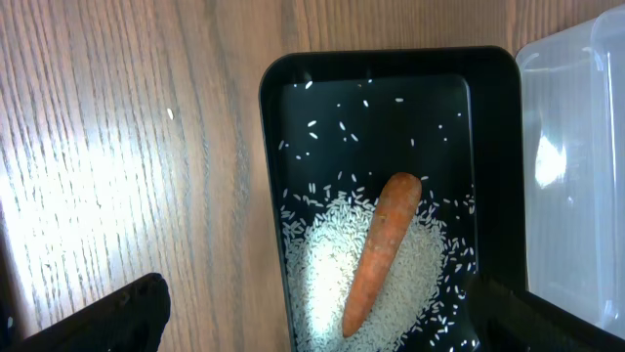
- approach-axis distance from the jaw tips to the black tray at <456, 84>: 7.6 in.
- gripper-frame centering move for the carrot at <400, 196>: 2.4 in right, 1.5 in down.
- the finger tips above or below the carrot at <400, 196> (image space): Below.
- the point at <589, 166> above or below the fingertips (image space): Above.
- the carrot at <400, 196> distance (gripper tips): 5.6 in.
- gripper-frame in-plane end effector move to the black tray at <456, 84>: 4.6 in right, 1.0 in up.
